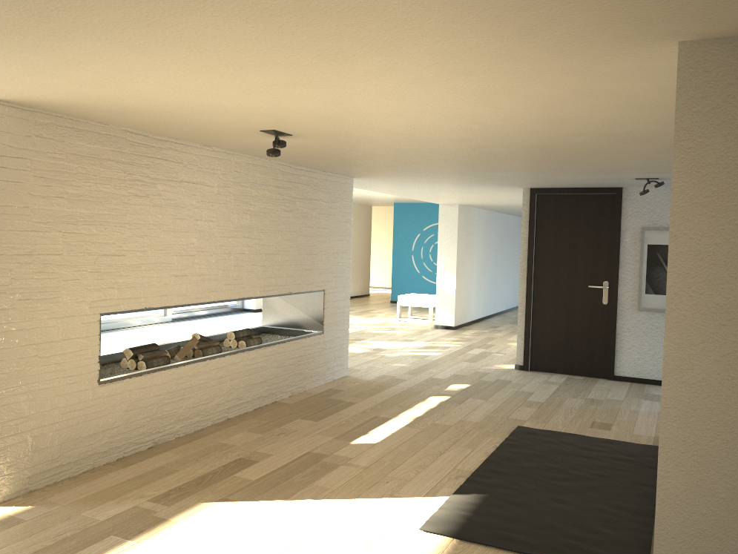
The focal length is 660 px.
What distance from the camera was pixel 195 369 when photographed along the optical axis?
449cm

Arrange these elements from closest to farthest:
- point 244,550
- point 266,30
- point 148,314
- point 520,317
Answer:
point 266,30, point 244,550, point 520,317, point 148,314

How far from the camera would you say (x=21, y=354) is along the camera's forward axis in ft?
10.8

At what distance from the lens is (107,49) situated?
7.24 ft

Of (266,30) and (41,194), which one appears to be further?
(41,194)

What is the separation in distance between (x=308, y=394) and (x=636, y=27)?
4.41 m

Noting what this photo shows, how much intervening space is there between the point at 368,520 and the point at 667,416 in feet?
5.46

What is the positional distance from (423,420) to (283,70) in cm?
324

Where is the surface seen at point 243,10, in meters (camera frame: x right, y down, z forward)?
(-0.34, -0.73, 1.78)

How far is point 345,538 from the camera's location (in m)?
2.97

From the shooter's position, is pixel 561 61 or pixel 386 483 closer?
pixel 561 61

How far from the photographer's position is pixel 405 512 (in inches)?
129

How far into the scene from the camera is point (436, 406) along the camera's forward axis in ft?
17.8

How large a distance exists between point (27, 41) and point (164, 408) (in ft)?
8.70

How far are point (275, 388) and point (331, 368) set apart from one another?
0.95 m

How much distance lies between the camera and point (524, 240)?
701 cm

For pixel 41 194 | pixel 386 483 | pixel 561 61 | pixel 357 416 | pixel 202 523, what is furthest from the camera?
pixel 357 416

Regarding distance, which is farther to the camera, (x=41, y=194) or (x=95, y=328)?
(x=95, y=328)

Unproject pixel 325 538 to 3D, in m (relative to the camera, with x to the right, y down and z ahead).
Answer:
(-0.20, 1.17, 2.96)

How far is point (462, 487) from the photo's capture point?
11.8ft

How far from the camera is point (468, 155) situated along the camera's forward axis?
455cm

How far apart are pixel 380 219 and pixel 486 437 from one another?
1441 cm

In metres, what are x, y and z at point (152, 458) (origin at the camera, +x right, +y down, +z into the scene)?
(-1.29, 1.09, 3.95)
